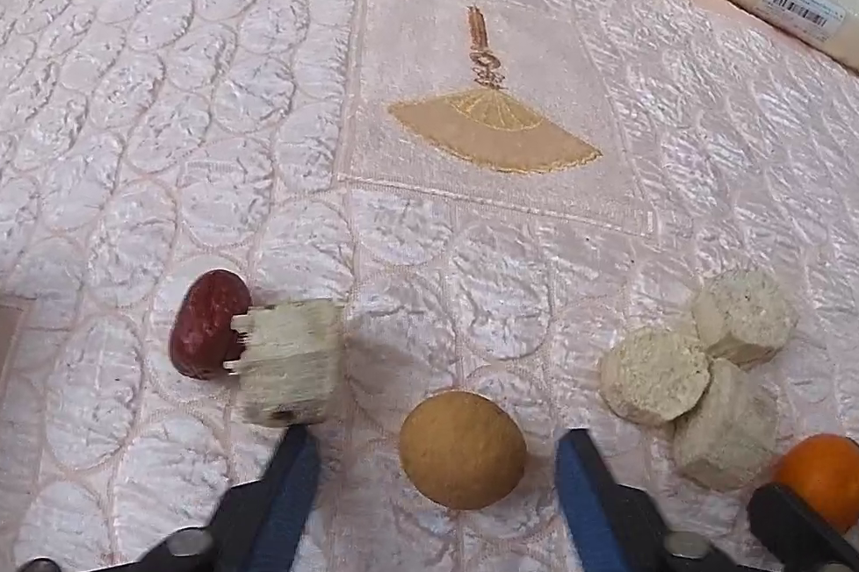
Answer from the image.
Prompt: Turn the image a quarter turn anticlockwise: which of the tan round fruit seen at x=458, y=446 or the red date is then nearer the right-hand edge?
Response: the tan round fruit

Prompt: To avoid crossing, the arm entering from the image's right edge should take which object, the red date or the tan round fruit seen at x=458, y=446?
Response: the tan round fruit

Prompt: In a mirror-image copy of this picture, where would the tan round fruit seen at x=458, y=446 be relative to the red date: left or right?
Response: left

Prompt: Treated as a south-up map, would the tan round fruit seen at x=458, y=446 lie to the south of the red date?
Response: no

